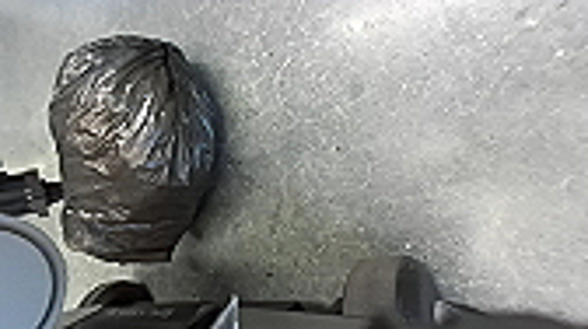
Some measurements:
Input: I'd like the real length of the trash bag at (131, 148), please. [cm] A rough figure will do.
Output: 32 cm
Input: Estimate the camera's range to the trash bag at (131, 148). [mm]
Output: 400 mm
